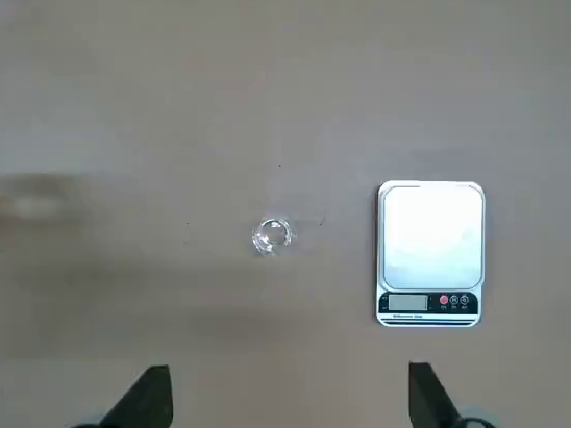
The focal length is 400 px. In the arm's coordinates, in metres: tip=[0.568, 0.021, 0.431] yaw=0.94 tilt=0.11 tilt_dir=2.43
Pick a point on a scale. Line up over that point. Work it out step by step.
Scale: at (431, 225)
Going straight down, the gripper lands at: (308, 261)
Offset right in the picture: about 0.167 m
Offset up in the picture: about 0.050 m
Picture right, in the arm's axes = (cos(yaw), sin(yaw)) = (cos(0.94), sin(0.94)) = (0.590, 0.808)
Picture up, in the arm's axes = (-sin(yaw), cos(yaw)) = (-0.808, 0.590)
Move = offset right * picture right + offset up * picture up = 0.167 * (0.590, 0.808) + 0.050 * (-0.808, 0.590) = (0.058, 0.164) m
Goal = tip + move = (0.568, 0.021) + (0.058, 0.164) = (0.626, 0.185) m
Length of the move = sqrt(0.058^2 + 0.164^2) = 0.174 m
Lined up before moving (within 0.02 m)? 0.174 >= 0.02, so no
